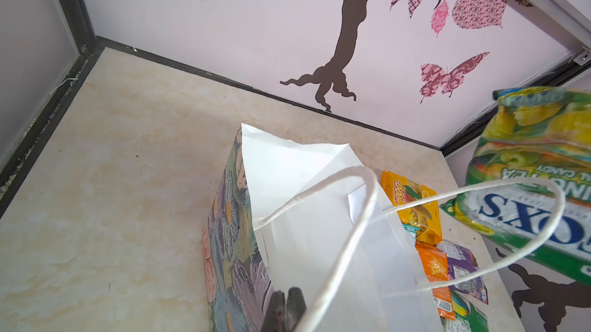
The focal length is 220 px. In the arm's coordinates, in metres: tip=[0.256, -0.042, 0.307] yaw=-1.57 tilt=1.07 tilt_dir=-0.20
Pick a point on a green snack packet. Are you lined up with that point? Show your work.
Green snack packet: at (536, 138)
Going straight down, the gripper lands at: (254, 313)
Offset right in the picture ≈ 0.222 m
Offset up in the picture ≈ 0.123 m
Picture right, in the arm's axes = (cos(yaw), sin(yaw)) = (cos(-1.57), sin(-1.57)) = (0.001, -1.000)
Picture up, in the arm's axes = (-sin(yaw), cos(yaw)) = (1.000, 0.001)
Move = offset right × picture right + offset up × picture up = 0.222 × (0.001, -1.000) + 0.123 × (1.000, 0.001) = (0.123, -0.222) m
Goal = tip + move = (0.256, -0.042) + (0.123, -0.222) = (0.379, -0.264) m
Distance to move = √(0.123² + (-0.222)²) = 0.254 m
Lined up (within 0.02 m)? 0.254 ≥ 0.02, so no
